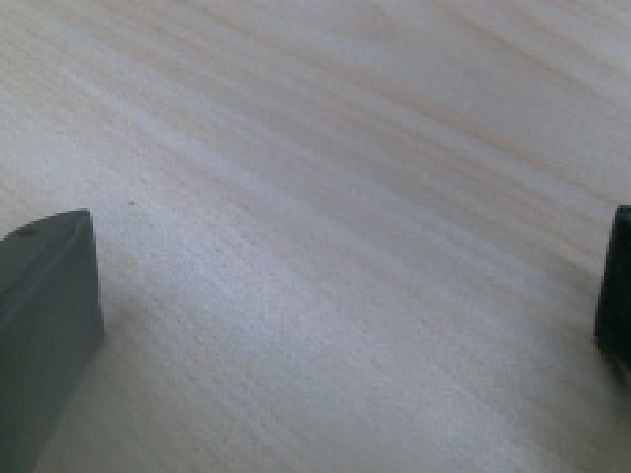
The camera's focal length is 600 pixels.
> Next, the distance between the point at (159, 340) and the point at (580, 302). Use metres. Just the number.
0.074
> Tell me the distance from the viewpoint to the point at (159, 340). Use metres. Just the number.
0.104
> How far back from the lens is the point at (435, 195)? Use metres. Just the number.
0.115
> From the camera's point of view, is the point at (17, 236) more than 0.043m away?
yes
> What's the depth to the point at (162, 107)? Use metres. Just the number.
0.123
